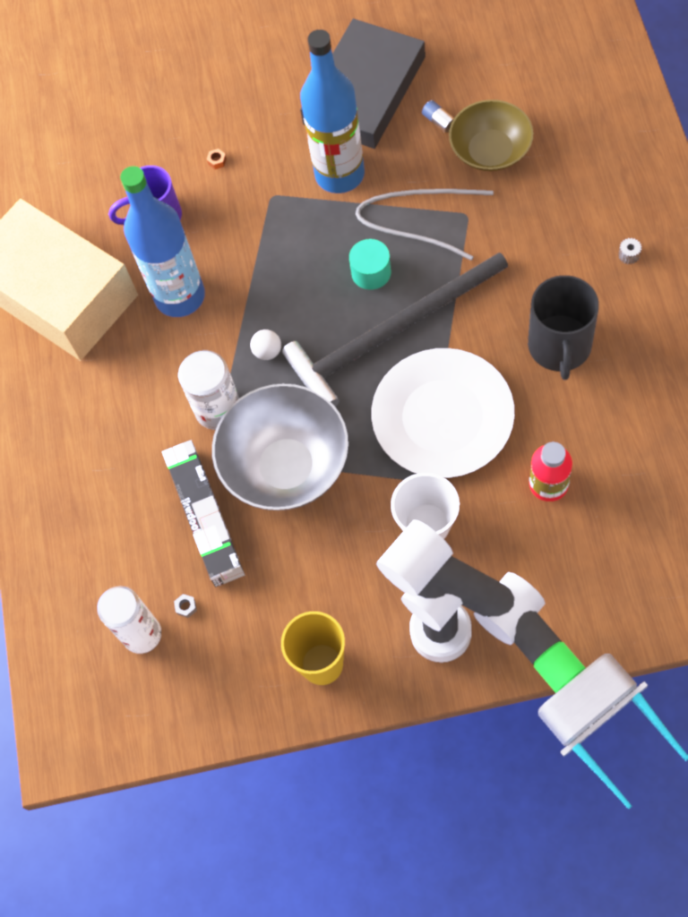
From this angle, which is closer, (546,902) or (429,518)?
(429,518)

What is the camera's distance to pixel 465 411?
6.079ft

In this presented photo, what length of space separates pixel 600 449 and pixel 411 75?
0.680m

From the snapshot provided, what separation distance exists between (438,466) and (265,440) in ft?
0.802

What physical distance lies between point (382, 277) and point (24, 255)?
51.4 cm

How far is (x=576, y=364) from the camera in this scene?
6.092 ft

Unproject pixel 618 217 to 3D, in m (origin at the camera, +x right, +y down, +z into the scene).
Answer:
(0.402, -0.354, 1.957)

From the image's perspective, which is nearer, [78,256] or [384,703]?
[384,703]

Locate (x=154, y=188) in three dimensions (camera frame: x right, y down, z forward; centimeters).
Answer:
(-28.6, -40.8, 201.8)

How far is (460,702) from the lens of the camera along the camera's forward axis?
66.96 inches

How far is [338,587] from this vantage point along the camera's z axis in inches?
69.88

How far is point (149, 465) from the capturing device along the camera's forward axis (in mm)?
1869

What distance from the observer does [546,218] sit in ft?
6.453

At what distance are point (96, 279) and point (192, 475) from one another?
1.052ft

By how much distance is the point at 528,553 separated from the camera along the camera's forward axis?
1.770m

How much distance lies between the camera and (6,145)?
2.106 m
